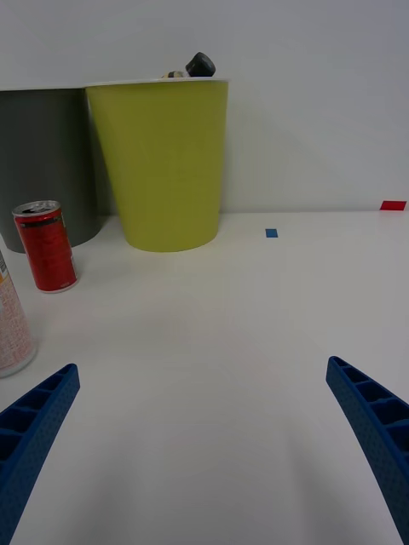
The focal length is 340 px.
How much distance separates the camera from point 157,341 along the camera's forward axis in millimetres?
334

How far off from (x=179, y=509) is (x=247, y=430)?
70 mm

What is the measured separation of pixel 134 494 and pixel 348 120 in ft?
2.01

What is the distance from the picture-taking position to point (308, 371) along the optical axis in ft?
0.96

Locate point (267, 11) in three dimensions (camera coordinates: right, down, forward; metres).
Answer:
(0.097, -0.393, 0.496)

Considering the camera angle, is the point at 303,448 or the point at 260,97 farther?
the point at 260,97

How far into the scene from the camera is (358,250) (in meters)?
0.49

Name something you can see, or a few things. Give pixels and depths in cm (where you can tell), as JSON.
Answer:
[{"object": "orange-yellow can", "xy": [9, 324]}, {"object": "gray bin", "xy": [43, 162], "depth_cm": 45.6}, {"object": "light green bin", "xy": [162, 162], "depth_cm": 43.8}, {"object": "red can", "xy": [44, 246], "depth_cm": 39.0}, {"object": "black cap", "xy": [200, 64], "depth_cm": 39.6}]

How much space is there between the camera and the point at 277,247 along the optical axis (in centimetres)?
51.5

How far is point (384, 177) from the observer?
2.016 feet

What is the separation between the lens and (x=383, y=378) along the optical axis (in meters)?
0.28

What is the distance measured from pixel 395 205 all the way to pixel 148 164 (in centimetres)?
48.6

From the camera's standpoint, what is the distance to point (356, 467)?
0.717ft

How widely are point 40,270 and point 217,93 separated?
312 mm

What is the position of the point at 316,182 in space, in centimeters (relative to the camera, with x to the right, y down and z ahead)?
(21.2, -17.0, 62.4)

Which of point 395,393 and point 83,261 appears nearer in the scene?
point 395,393

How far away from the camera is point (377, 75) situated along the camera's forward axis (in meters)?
0.53

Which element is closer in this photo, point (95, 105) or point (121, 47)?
point (95, 105)
